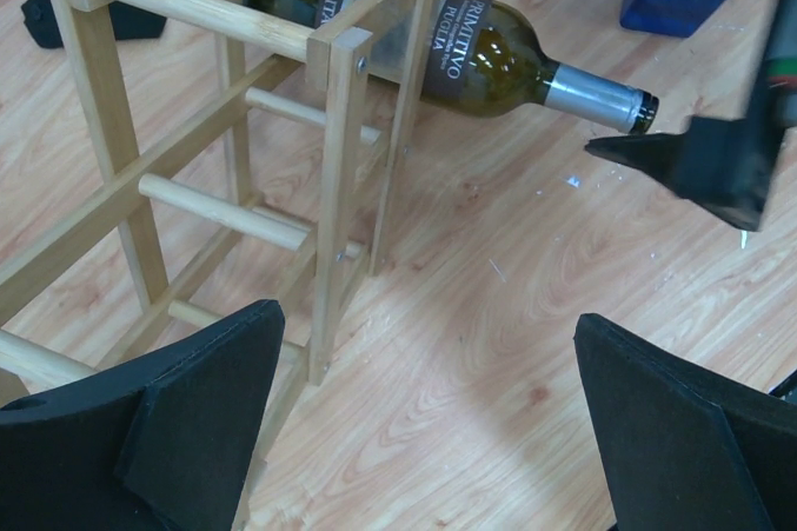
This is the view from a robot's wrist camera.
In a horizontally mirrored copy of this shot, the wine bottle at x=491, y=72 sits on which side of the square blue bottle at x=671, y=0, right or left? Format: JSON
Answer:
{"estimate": "right"}
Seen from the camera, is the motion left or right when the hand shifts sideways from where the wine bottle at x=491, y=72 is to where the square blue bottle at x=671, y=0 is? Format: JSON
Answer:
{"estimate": "right"}
